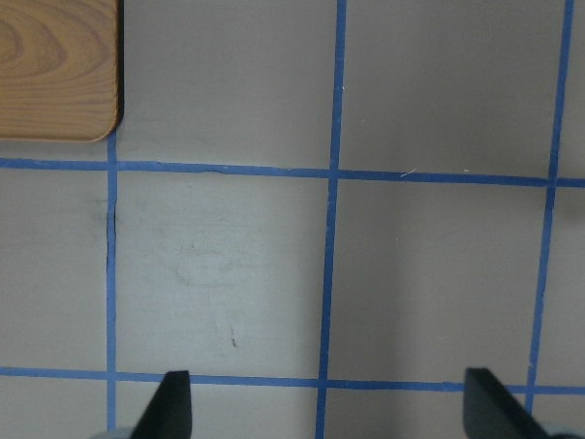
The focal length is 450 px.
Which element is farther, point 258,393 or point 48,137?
point 258,393

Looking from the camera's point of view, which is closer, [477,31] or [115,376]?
[477,31]

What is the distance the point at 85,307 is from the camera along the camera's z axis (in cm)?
50.2

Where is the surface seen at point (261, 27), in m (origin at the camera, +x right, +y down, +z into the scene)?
(-0.032, -0.203, 0.472)

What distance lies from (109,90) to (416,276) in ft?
1.279

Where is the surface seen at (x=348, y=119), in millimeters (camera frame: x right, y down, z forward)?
(60, -108, 483)

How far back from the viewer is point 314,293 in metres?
0.503

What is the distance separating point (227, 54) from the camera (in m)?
0.474

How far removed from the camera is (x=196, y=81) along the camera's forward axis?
1.564 feet

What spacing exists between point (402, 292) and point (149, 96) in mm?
350

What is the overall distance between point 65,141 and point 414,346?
44.6cm

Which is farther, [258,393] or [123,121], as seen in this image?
[258,393]

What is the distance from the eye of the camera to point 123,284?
1.638 ft

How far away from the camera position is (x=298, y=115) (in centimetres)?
48.2

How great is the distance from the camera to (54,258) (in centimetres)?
49.5

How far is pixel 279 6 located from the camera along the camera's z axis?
470mm

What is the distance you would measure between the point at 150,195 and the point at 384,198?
25.6 cm

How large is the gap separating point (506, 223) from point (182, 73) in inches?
15.32

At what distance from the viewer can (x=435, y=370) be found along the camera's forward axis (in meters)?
0.515

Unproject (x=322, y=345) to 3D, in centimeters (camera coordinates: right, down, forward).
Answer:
(3.4, 14.3, 51.0)

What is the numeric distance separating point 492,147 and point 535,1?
0.159m
